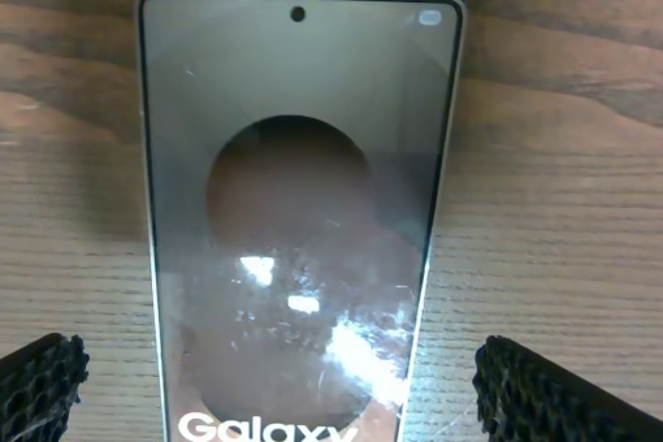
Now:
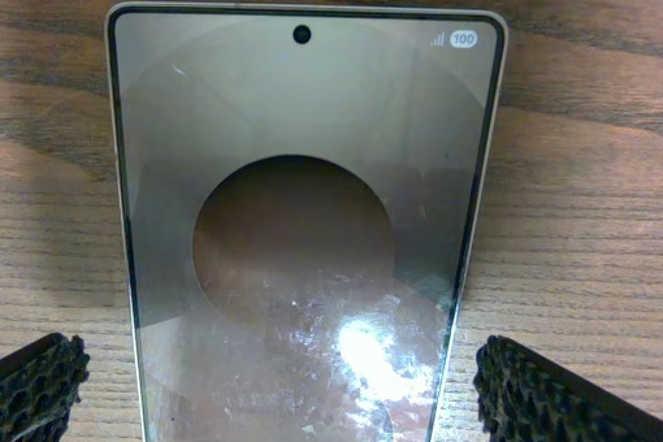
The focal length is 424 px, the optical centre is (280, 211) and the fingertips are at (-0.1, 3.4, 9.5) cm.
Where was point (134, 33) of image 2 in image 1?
[160, 13]
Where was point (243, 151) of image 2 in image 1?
[248, 113]
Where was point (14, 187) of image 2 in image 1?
[53, 148]
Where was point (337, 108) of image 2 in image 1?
[327, 76]
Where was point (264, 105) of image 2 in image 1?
[267, 75]
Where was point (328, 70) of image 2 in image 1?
[319, 45]
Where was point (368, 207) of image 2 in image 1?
[354, 162]
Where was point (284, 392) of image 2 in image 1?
[282, 326]
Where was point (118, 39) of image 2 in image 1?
[146, 18]
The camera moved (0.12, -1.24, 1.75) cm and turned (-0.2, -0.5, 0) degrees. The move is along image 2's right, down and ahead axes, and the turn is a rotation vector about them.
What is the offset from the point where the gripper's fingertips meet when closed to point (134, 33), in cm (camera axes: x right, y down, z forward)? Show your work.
Same point in image 1: (160, 13)
Lens distortion: small
With the camera's turn undone = (160, 13) rotated by (0.2, 0.5, 0) degrees = (164, 12)
Parallax in x = 164 - 134 = 30 px
Pixels from centre = 164 - 280 = -116 px
Depth = (focal length * move right - pixels from centre * move ahead) / parallax = (424 * 0.12 - (-116) * 1.75) / 30 = (50.88 - (-203)) / 30 = 253.88 / 30 = 8.5 cm
Right of the camera = (x - centre x) * depth / focal length = (134 - 280) * 8.5 / 424 = -2.9 cm
Down from the camera = (y - centre y) * depth / focal length = (33 - 211) * 8.5 / 424 = -3.6 cm
Offset = (right, down, depth) - fingertips = (-2.9, -3.6, 8.5) - (-0.1, 3.4, 9.5) = (-2.8, -7.0, -1.0) cm
If I closed now, would that point be between the fingertips? no
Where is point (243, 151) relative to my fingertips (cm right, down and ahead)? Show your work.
Same point in image 1: (248, 113)
Lens distortion: small
With the camera's turn undone = (248, 113) rotated by (0.2, 0.5, 0) degrees = (252, 112)
Parallax in y = 112 - 151 = -39 px
Pixels from centre = 112 - 211 = -99 px
Depth = (focal length * move down - pixels from centre * move ahead) / parallax = (424 * (-1.24) - (-99) * 1.75) / (-39) = (-525.76 - (-173.25)) / (-39) = -352.51 / (-39) = 9.0 cm
Right of the camera = (x - centre x) * depth / focal length = (243 - 280) * 9.0 / 424 = -0.8 cm
Down from the camera = (y - centre y) * depth / focal length = (151 - 211) * 9.0 / 424 = -1.3 cm
Offset = (right, down, depth) - fingertips = (-0.8, -1.3, 9.0) - (-0.1, 3.4, 9.5) = (-0.7, -4.7, -0.5) cm
If I closed now, would that point be between the fingertips? no
